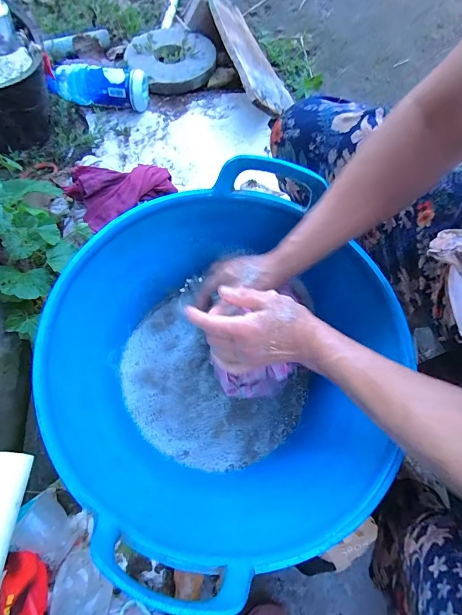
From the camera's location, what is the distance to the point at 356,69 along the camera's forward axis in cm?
91.6

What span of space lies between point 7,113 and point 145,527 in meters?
0.66

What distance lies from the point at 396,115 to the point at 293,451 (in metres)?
0.39

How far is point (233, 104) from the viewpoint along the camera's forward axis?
728 millimetres

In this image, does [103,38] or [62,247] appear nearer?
[62,247]

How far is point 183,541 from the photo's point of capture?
11.51 inches

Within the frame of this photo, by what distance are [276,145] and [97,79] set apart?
0.43 meters

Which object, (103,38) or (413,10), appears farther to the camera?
(413,10)

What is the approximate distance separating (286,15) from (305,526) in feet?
4.10

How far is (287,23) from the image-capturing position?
0.95 metres

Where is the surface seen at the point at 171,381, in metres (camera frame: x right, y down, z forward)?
(-0.091, 0.112, 0.467)

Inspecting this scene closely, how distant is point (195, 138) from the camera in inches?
26.86

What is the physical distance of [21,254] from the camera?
1.390ft

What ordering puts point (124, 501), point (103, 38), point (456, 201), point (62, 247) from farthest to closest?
point (103, 38) → point (62, 247) → point (456, 201) → point (124, 501)

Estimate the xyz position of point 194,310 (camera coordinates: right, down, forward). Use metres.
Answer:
(-0.042, 0.004, 0.340)

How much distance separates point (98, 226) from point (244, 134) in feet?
1.27

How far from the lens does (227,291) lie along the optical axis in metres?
0.34

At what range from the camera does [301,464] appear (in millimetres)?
405

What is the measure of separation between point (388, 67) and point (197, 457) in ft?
3.63

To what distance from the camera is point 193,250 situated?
47.1 cm

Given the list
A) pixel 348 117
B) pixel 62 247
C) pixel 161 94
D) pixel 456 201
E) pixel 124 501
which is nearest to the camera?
pixel 124 501

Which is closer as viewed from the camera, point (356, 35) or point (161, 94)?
point (161, 94)

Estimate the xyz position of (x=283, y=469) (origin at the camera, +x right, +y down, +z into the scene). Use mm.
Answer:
(65, 210, 410)
